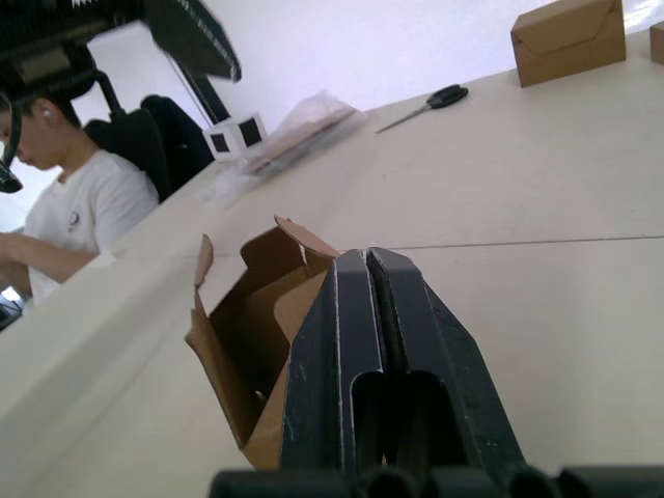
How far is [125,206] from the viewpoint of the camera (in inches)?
36.17

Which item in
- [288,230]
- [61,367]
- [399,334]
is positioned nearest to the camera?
[399,334]

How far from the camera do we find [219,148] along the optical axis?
0.819m

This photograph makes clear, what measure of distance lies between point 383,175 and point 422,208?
103 millimetres

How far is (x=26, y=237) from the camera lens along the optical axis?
3.028 feet

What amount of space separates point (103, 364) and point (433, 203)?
0.323 m

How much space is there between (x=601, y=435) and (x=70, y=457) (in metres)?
0.314

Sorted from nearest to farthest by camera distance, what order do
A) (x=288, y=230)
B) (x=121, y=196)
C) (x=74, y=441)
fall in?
(x=288, y=230), (x=74, y=441), (x=121, y=196)

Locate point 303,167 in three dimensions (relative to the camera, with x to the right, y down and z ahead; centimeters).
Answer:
(-3.9, -11.4, 57.6)

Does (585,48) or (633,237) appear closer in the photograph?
(633,237)

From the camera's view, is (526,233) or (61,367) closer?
(526,233)

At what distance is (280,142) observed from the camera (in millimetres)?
629

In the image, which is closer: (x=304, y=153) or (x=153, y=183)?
(x=304, y=153)

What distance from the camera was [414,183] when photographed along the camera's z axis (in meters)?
0.397

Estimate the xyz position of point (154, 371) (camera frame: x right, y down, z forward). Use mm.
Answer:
(-139, 97, 319)

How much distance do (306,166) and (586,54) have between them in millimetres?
354

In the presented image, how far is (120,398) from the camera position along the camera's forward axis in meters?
0.307

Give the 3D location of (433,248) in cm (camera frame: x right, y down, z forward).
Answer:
(7.4, 0.0, 29.7)

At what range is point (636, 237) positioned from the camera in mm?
223

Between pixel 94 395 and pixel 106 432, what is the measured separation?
57 mm

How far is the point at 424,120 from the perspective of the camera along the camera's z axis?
533 mm

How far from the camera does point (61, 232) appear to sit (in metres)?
0.941
